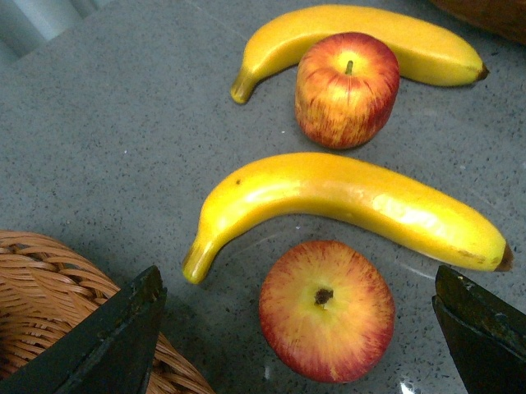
Jaw opening for the apple seen at (327, 304)? Answer: 63 mm
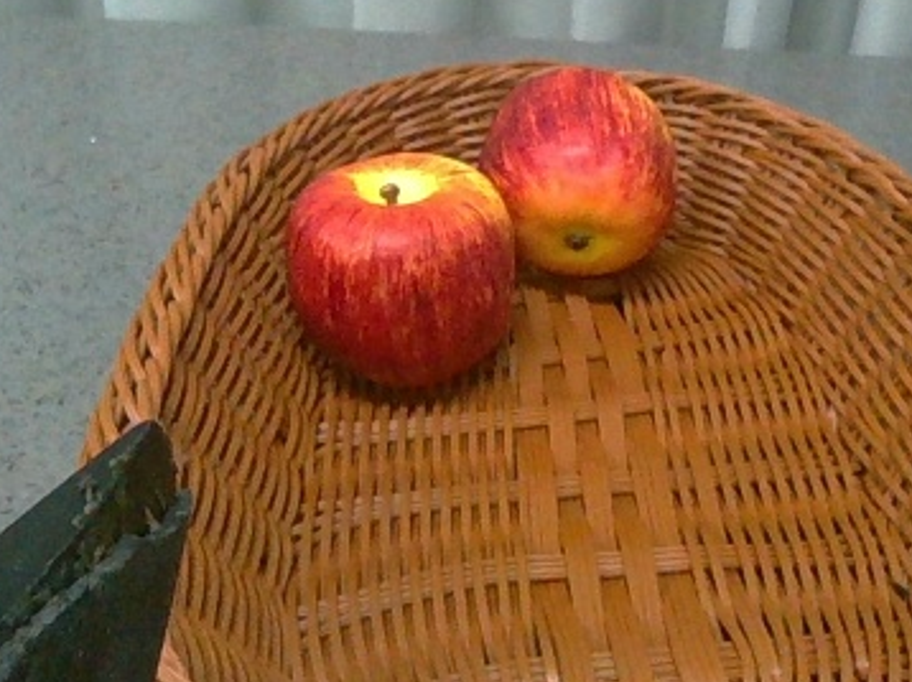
Jaw opening for the red apple seen at (398, 235)? Answer: 68 mm
